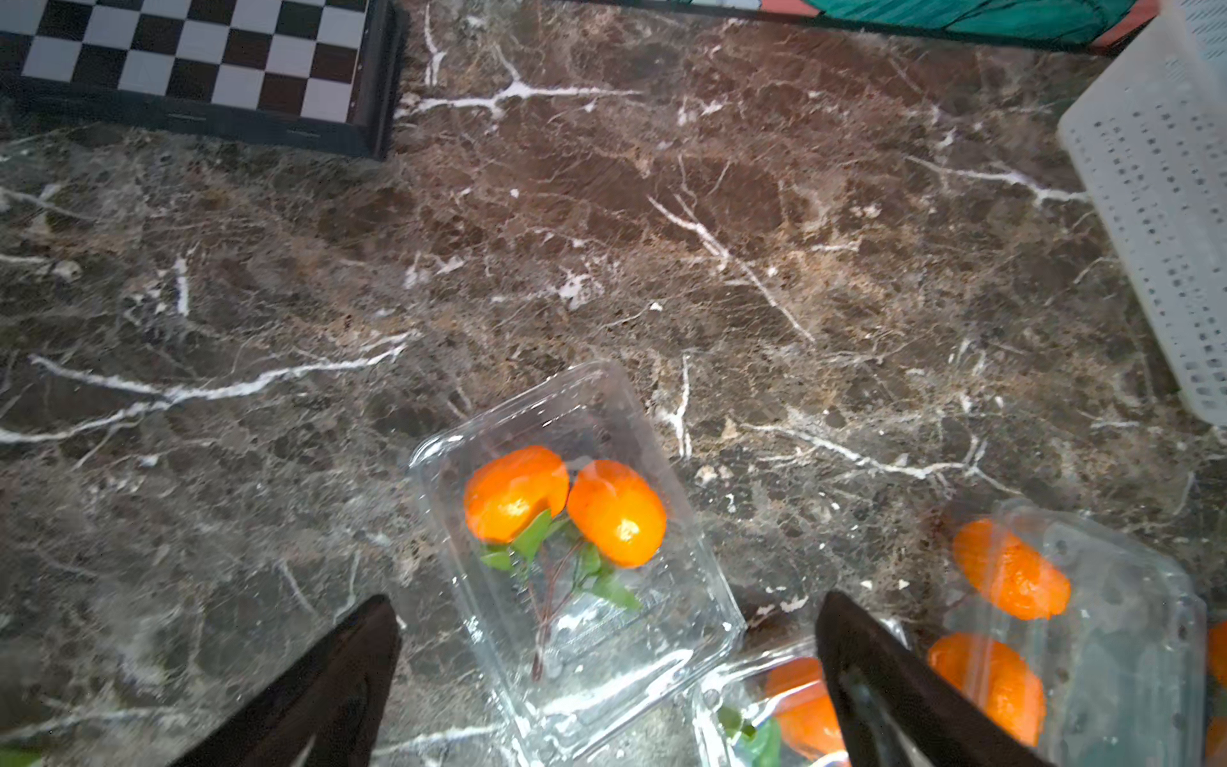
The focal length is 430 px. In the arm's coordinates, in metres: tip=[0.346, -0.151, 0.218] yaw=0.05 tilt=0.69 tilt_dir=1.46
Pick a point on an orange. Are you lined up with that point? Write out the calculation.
Orange: pixel (615, 509)
Where the gripper would land if it went straight down: (566, 521)
Error right in the picture ≈ 0.026 m
Error up in the picture ≈ 0.010 m
Picture right, in the arm's axes = (cos(yaw), sin(yaw)) = (cos(0.05), sin(0.05)) = (0.999, 0.050)
Picture up, in the arm's axes = (-sin(yaw), cos(yaw)) = (-0.050, 0.999)
Move = error right * picture right + error up * picture up = 0.026 * (0.999, 0.050) + 0.010 * (-0.050, 0.999) = (0.025, 0.011) m
New position = tip + move = (0.346, -0.151) + (0.025, 0.011) = (0.371, -0.140) m
Distance to move = sqrt(0.025^2 + 0.011^2) = 0.027 m
Lined up (within 0.02 m)? 0.027 >= 0.02, so no
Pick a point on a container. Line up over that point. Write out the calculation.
Container: pixel (615, 656)
Where the gripper would land if it went straight down: (566, 521)
Error right in the picture ≈ 0.034 m
Error up in the picture ≈ -0.083 m
Picture right, in the arm's axes = (cos(yaw), sin(yaw)) = (cos(0.05), sin(0.05)) = (0.999, 0.050)
Picture up, in the arm's axes = (-sin(yaw), cos(yaw)) = (-0.050, 0.999)
Move = error right * picture right + error up * picture up = 0.034 * (0.999, 0.050) + (-0.083) * (-0.050, 0.999) = (0.038, -0.081) m
New position = tip + move = (0.346, -0.151) + (0.038, -0.081) = (0.384, -0.232) m
Distance to move = sqrt(0.038^2 + (-0.081)^2) = 0.089 m
Lined up already (within 0.02 m)? 0.089 >= 0.02, so no
